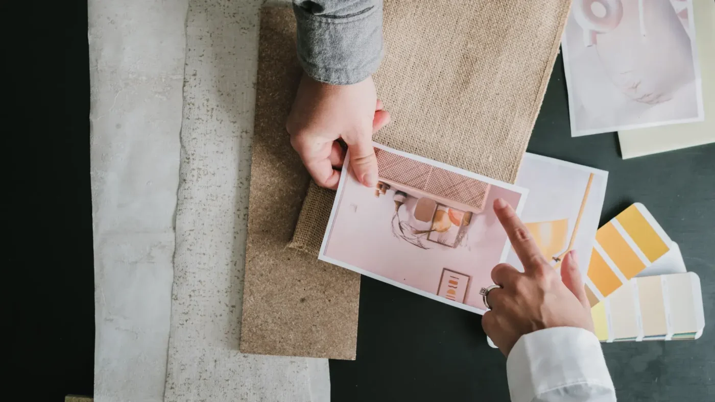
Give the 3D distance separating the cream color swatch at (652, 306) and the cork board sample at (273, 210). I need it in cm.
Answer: Somewhere around 32.5 centimetres.
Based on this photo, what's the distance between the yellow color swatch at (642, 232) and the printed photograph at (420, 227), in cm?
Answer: They're about 18.4 centimetres apart.
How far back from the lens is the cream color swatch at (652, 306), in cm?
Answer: Roughly 42.9 centimetres from the viewpoint.
